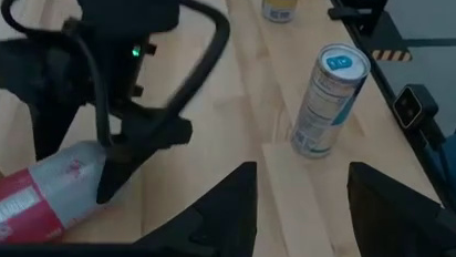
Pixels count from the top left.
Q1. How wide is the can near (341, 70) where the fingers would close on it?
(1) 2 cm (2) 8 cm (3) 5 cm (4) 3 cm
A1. 3

